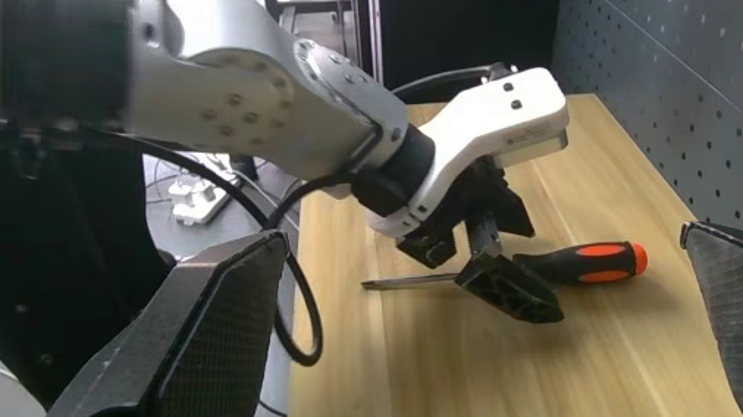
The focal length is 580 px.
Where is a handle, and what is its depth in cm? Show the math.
Location: (595, 263)
Edges: (580, 245), (580, 282)
Span in the image = 282 − 245 = 37 px
Physical span ≈ 2.2 cm
Distance from the camera = focal length × physical span / span in the image = 580 × 2.2 / 37 = 34.5 cm
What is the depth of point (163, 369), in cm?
6.4
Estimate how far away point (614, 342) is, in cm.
32.8
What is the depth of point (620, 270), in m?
0.355
